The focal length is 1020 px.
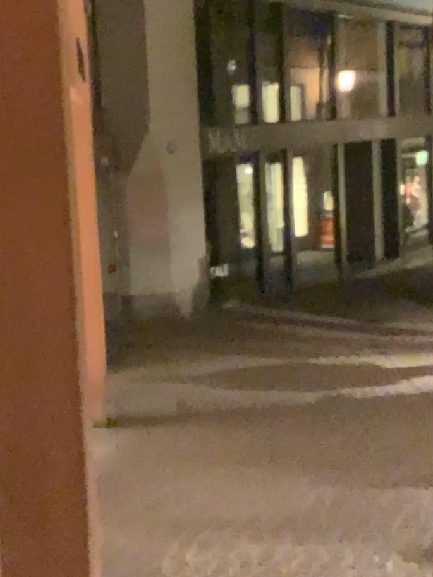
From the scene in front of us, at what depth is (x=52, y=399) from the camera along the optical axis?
10.5ft

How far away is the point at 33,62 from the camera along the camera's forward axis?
3043 millimetres

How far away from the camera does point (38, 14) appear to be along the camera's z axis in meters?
3.03

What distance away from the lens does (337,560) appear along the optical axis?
494 cm

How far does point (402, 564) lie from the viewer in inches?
193

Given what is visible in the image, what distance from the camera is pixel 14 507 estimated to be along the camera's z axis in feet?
10.6
